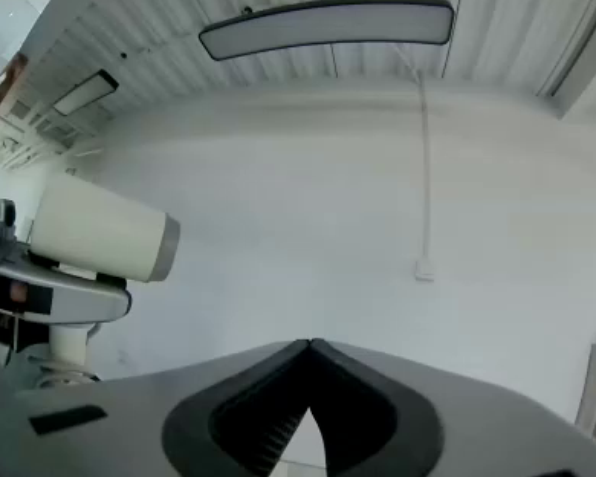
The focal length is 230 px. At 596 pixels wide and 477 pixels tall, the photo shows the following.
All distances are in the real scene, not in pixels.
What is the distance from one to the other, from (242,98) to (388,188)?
1.213 metres

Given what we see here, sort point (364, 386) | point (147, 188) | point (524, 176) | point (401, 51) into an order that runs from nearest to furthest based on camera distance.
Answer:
point (364, 386), point (524, 176), point (401, 51), point (147, 188)

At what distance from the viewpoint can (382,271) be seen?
94.4 centimetres

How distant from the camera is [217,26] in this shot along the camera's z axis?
0.800 meters

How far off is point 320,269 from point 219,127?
118.4 cm

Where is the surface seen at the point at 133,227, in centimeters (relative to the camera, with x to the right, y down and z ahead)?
(-11.8, -0.8, 14.8)

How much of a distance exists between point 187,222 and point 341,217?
90.5 centimetres

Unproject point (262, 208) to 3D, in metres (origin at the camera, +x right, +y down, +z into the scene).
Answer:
(-0.187, -0.155, 1.188)

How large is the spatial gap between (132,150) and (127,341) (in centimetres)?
155.1

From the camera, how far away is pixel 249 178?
1.261 metres

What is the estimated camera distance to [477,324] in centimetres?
77.1

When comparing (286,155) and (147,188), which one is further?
(147,188)

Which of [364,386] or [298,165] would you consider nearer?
[364,386]

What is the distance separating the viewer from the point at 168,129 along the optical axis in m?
1.637

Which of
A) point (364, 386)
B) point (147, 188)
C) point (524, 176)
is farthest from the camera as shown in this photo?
point (147, 188)

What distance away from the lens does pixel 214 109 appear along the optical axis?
1530 mm

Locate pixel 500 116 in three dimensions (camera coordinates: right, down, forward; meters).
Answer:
(1.125, -0.681, 0.926)

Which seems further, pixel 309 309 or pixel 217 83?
pixel 217 83

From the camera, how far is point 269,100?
139.0 centimetres

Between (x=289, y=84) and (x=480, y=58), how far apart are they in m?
1.204

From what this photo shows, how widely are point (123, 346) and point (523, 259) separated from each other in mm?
2288

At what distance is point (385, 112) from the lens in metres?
1.129

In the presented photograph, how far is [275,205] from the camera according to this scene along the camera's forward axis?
116.9 centimetres
